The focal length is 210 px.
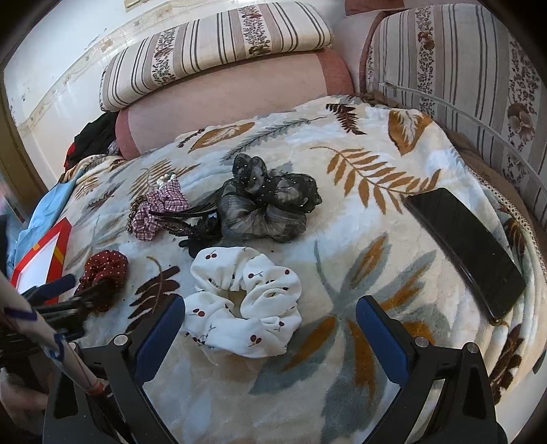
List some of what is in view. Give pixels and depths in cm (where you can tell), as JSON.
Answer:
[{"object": "white cherry scrunchie", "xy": [243, 301]}, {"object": "blanket", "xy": [359, 239], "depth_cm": 17.4}]

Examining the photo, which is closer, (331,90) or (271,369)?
(271,369)

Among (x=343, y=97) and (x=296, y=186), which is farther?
(x=343, y=97)

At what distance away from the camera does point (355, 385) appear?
0.100m

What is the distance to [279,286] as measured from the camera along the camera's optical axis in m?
0.136

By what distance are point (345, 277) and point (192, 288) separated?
0.426 feet

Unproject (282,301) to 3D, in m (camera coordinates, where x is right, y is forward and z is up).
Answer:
(0.008, 0.130, -0.042)

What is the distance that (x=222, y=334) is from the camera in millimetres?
96

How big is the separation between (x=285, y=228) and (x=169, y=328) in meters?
0.123

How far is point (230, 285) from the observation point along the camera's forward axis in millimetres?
144

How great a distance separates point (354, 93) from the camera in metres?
0.516

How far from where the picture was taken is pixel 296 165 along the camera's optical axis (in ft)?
0.907

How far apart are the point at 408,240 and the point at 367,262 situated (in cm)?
4.9

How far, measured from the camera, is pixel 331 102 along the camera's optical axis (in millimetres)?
460

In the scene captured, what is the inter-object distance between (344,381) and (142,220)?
0.261 meters

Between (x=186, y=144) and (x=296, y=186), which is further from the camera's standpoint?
(x=186, y=144)

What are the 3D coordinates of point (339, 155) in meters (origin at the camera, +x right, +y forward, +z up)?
(0.100, 0.271, 0.115)

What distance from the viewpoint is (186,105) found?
498 mm
